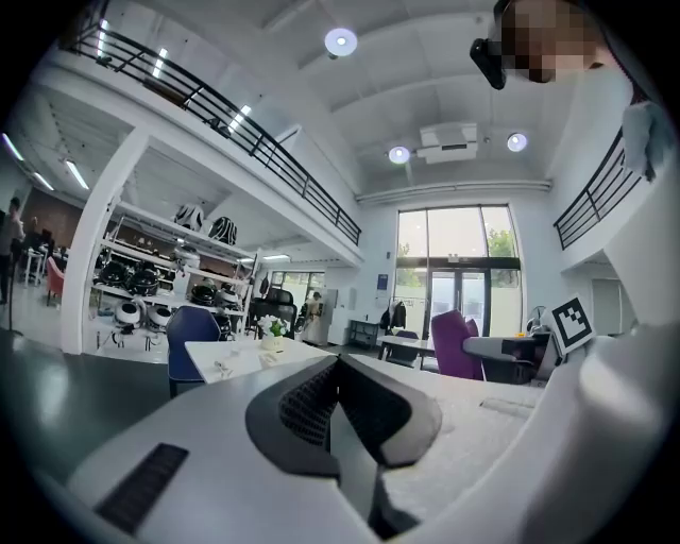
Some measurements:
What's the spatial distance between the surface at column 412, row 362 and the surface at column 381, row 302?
2.30 m
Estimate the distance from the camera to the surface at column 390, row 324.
4.01 m
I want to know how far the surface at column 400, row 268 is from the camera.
4.49 m
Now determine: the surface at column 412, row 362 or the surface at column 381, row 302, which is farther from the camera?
the surface at column 381, row 302
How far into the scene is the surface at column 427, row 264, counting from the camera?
4.19 m
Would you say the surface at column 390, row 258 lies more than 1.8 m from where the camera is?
yes
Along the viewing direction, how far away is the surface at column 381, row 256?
4.62 m
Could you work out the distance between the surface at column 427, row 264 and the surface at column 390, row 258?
1.07 m
